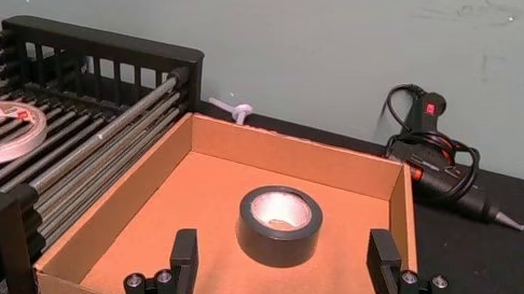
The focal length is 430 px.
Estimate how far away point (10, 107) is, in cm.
39.6
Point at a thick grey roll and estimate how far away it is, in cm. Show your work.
Position in the image: (281, 219)
Edges: (238, 223), (318, 230)
Apparent size = √((318 − 238)² + (230 − 223)²) = 80 px
Real size ≈ 5.5 cm
Distance = focal length × real size / apparent size = 430 × 5.5 / 80 = 29.6 cm
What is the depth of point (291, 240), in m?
0.278
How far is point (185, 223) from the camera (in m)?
0.319
